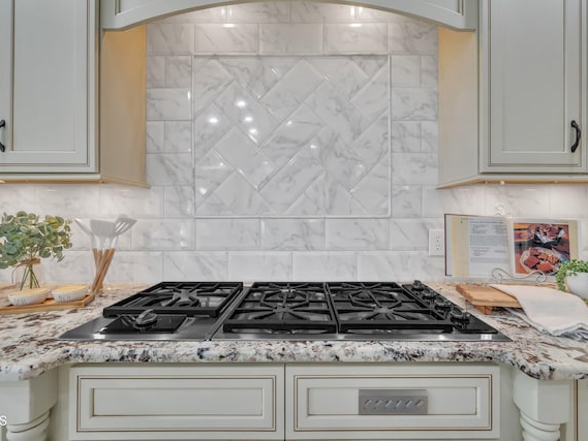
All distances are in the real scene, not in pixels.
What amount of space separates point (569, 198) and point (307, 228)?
1312mm

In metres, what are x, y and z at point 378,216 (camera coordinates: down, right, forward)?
(-0.02, 0.43, 1.59)

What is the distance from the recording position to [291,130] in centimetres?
159

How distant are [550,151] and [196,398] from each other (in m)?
1.49

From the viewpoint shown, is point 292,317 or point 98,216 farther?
point 98,216

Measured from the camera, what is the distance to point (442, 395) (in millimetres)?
872

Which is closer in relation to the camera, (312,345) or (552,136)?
(312,345)

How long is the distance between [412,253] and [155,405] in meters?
1.26

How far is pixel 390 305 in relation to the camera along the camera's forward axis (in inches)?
45.4

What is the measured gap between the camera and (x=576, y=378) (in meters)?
0.74

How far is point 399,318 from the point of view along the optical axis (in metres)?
1.04

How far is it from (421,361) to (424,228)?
0.86 metres

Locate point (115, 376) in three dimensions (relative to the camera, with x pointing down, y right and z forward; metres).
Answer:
(0.43, -0.49, 0.89)

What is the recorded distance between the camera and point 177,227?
1627mm

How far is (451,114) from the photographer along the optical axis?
4.70 feet

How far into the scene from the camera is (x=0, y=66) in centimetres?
125

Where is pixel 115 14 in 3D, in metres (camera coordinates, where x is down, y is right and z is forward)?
(-0.80, -0.70, 1.27)

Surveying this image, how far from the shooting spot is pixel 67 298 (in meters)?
1.24

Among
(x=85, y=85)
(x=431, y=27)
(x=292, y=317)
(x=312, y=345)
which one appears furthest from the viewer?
(x=431, y=27)

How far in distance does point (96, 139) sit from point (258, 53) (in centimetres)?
86

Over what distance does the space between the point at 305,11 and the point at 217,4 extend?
0.52m

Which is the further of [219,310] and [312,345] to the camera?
[219,310]

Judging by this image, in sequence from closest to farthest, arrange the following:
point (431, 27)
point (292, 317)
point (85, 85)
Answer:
point (292, 317), point (85, 85), point (431, 27)
